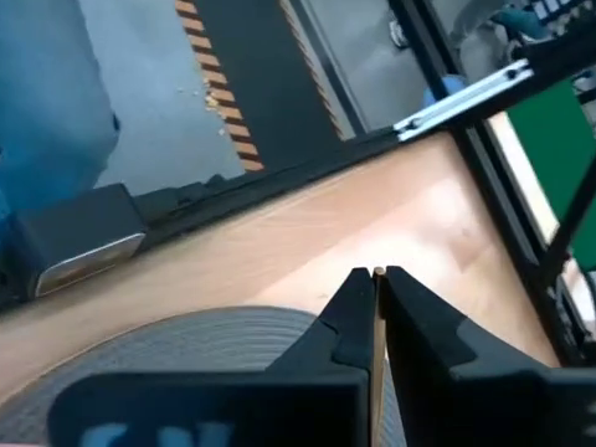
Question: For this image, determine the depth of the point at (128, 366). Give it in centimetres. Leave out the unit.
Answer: 21.5

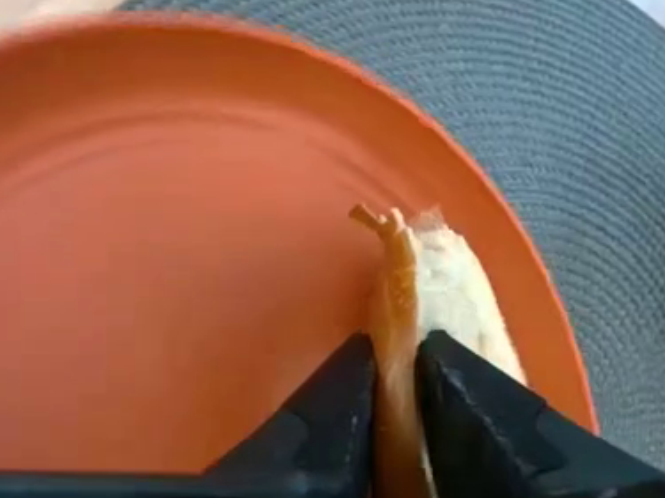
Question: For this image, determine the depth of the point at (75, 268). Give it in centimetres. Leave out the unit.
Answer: 13.9

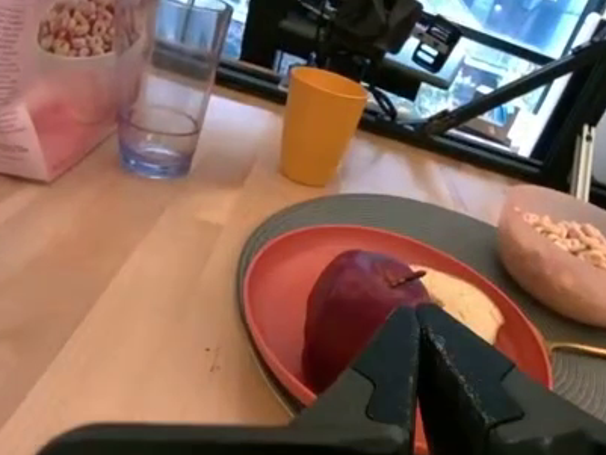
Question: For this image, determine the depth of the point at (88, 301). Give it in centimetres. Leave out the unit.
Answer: 29.7

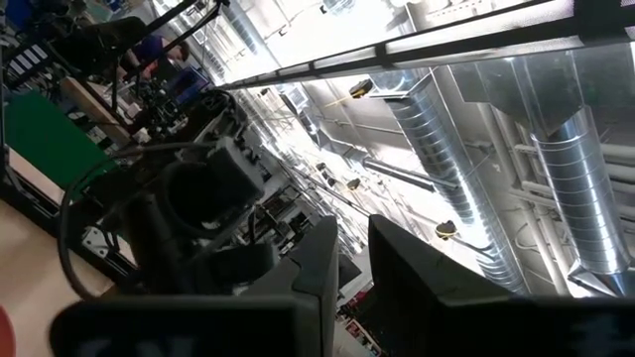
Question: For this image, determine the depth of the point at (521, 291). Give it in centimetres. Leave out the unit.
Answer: 333.7

